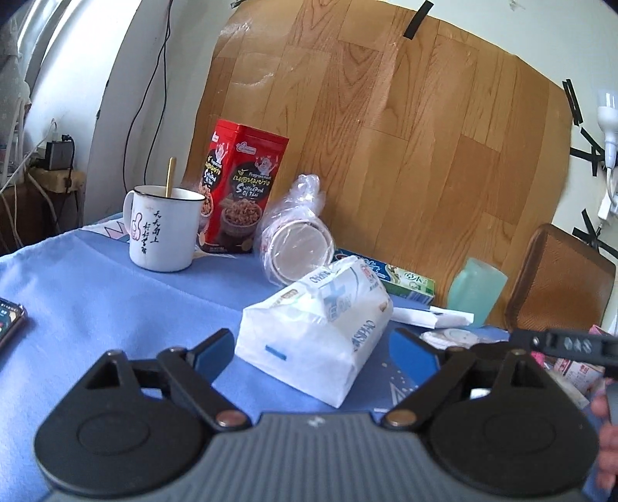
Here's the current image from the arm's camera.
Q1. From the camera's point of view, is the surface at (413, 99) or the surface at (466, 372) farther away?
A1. surface at (413, 99)

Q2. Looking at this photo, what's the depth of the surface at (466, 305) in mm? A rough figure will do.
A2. 404

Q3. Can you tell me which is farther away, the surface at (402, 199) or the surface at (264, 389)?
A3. surface at (402, 199)

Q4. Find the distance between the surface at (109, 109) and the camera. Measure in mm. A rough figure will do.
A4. 373

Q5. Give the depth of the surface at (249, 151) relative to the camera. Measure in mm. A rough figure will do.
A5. 345

